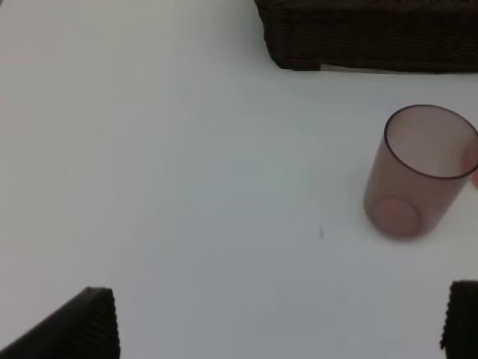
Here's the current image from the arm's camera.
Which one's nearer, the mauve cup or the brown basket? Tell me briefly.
That would be the mauve cup.

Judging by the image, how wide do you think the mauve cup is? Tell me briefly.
About 6.8 cm, judging by the image.

